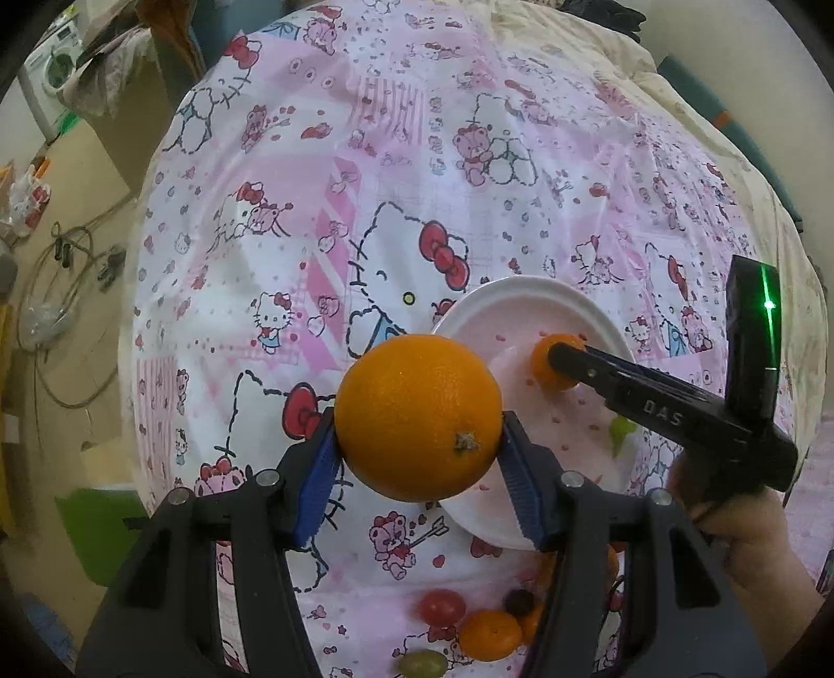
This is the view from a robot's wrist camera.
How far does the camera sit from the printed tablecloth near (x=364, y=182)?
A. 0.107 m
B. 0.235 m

B

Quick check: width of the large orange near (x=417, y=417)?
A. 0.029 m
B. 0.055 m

B

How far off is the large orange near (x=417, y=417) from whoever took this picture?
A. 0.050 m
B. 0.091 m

B

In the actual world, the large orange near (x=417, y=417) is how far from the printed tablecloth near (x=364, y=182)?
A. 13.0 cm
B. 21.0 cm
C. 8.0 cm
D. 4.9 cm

B

